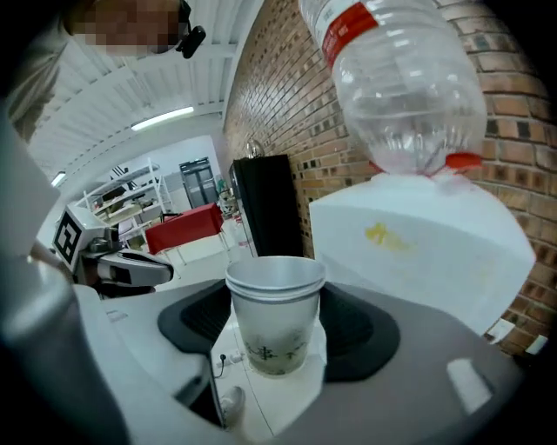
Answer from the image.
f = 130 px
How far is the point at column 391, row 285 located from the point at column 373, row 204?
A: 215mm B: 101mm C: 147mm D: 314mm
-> B
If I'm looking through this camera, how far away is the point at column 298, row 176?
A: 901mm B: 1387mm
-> A
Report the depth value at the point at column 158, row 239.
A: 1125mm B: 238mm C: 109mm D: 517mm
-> A
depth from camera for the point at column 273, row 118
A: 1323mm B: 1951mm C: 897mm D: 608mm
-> C
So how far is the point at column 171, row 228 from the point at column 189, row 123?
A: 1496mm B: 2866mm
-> B
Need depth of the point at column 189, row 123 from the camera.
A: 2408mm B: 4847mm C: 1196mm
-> A
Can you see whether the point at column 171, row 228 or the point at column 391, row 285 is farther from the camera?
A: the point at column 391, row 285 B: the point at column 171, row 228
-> B
